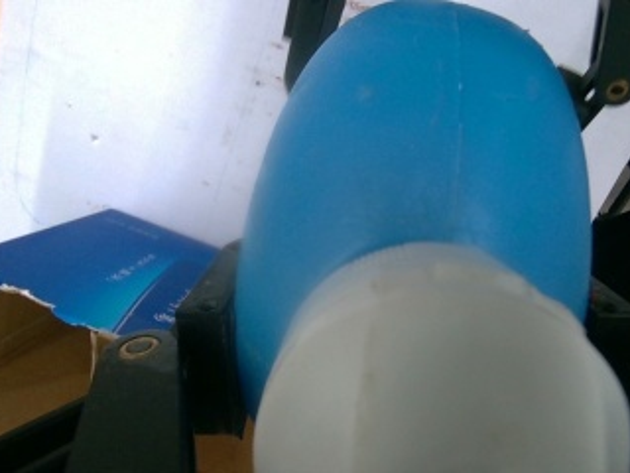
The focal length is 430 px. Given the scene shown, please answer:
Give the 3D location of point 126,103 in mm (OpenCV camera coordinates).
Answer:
(-154, -109, 360)

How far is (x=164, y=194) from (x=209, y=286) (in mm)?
305

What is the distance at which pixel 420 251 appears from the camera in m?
0.07

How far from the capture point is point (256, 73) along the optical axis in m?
0.34

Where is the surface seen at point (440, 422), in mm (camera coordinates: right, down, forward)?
(16, 23, 52)

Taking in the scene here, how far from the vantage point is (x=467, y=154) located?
0.245ft

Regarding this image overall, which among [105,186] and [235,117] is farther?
[105,186]

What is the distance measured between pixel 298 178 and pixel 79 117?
35.6 cm

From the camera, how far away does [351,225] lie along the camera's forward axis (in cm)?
7.6

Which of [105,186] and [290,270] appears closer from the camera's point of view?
[290,270]

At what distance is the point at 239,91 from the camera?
1.134 feet

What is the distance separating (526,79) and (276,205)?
5.4cm

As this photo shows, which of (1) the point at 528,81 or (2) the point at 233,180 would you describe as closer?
(1) the point at 528,81

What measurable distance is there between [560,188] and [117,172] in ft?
1.22

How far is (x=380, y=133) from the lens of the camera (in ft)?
0.26

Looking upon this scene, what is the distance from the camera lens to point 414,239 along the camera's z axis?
0.238 feet

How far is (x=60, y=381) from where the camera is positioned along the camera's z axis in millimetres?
315
